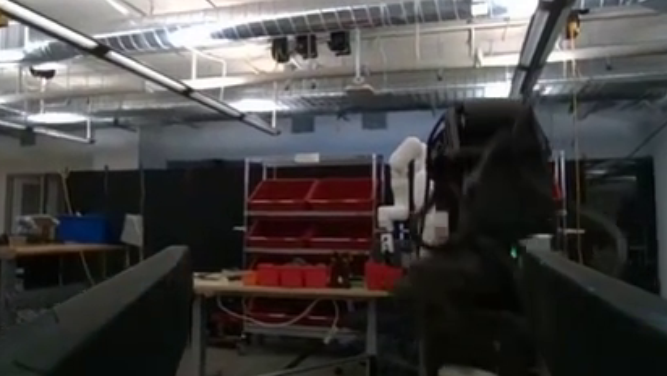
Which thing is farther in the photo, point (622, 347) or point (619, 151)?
point (619, 151)

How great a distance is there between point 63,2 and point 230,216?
7.368 feet

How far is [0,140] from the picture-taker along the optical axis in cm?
541.6

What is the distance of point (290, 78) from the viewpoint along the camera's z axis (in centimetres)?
515.1

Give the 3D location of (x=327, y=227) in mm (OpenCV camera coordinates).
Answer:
(-51, 345, 4586)

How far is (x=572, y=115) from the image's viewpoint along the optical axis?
5.082 m

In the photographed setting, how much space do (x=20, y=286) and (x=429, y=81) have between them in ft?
12.670

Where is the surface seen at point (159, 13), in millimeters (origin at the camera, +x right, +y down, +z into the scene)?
(-1387, -1387, 4128)

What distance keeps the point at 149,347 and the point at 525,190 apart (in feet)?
1.231

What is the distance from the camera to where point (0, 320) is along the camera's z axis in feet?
10.978

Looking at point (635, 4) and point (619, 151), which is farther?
point (619, 151)

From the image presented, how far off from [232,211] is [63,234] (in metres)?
1.554

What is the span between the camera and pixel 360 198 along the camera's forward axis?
457.5 centimetres

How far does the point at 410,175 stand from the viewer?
9.168 ft

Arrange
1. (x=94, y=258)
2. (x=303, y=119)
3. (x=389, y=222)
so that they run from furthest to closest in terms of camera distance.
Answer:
(x=303, y=119), (x=94, y=258), (x=389, y=222)

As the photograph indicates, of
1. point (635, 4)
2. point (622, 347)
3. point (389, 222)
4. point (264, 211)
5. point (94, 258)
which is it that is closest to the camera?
point (622, 347)

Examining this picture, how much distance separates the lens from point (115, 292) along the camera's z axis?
79mm

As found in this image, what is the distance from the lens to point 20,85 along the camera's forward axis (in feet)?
16.811

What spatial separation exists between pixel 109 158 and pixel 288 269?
10.134 feet

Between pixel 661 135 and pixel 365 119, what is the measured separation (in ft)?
9.161

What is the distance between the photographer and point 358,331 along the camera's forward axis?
3.703 m

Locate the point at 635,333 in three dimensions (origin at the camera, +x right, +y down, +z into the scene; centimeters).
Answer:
(4.5, 2.1, 7.8)

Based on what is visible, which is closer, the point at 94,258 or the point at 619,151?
the point at 94,258
